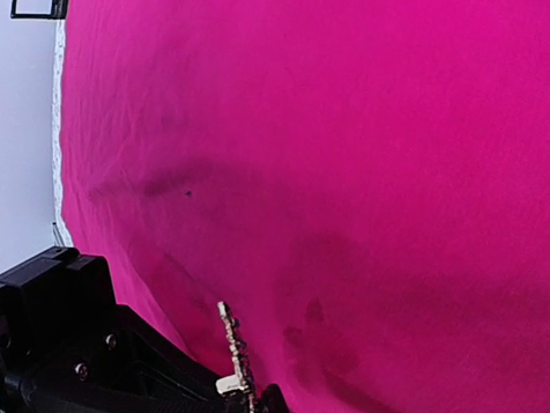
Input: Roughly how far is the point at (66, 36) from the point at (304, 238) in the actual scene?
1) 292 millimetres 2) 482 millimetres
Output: 2)
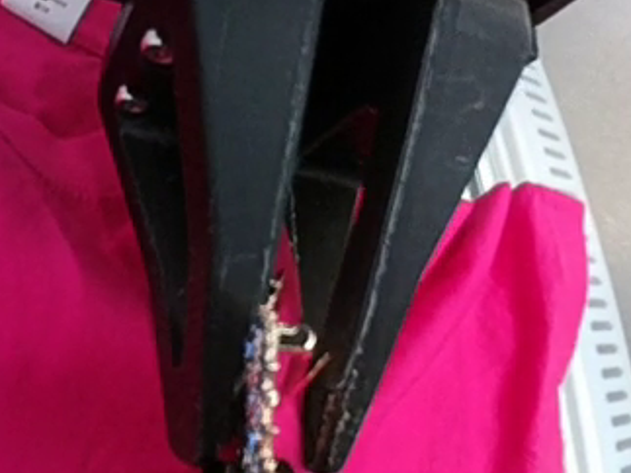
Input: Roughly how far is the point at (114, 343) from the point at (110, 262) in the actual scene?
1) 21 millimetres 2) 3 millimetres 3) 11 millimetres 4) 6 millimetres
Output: 1)
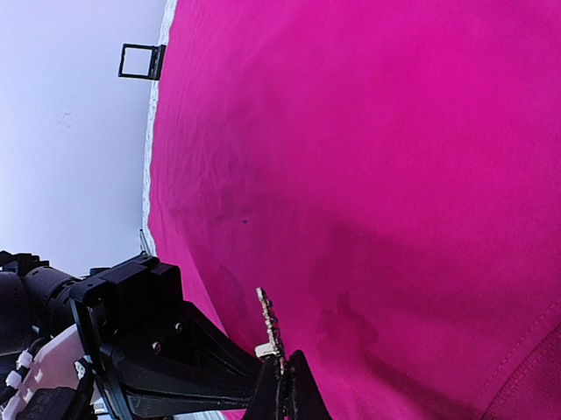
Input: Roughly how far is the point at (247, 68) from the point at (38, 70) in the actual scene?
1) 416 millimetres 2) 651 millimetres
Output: 2)
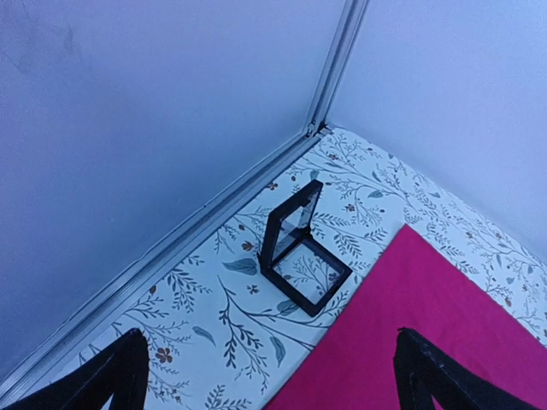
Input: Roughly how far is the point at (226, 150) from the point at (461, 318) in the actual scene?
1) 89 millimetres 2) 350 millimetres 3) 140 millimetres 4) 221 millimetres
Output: 2)
